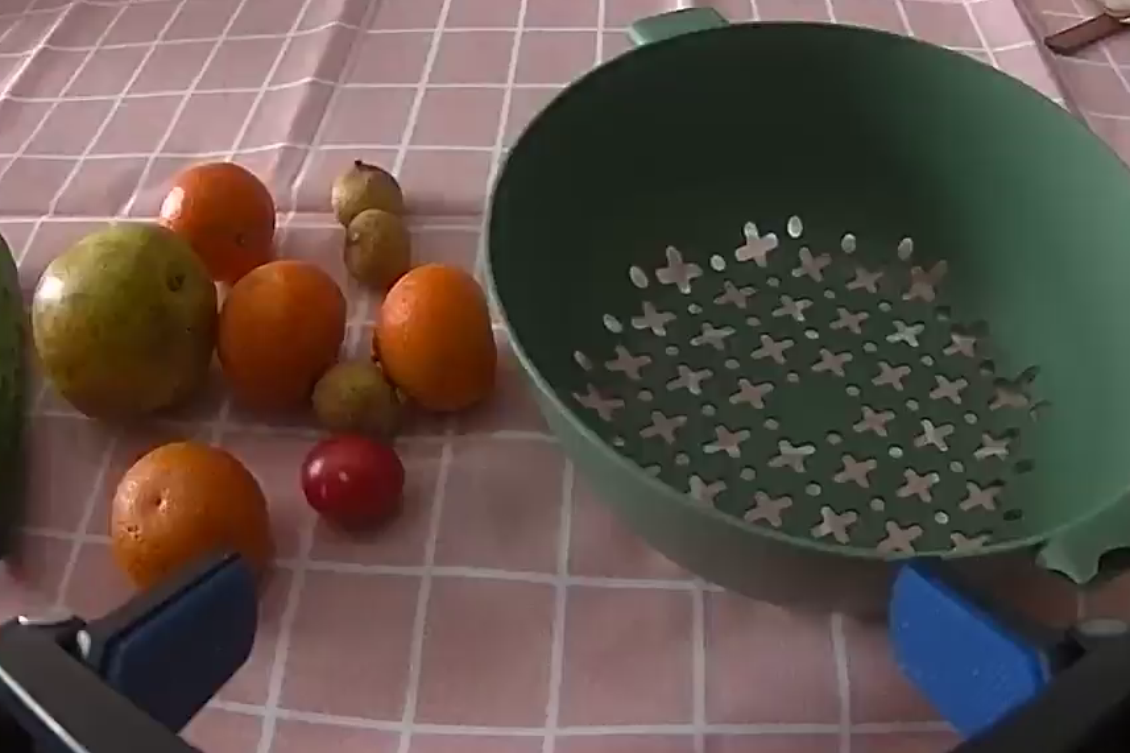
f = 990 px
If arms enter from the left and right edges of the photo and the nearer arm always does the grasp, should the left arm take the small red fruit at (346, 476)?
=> yes
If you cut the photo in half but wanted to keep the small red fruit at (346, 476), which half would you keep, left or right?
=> left
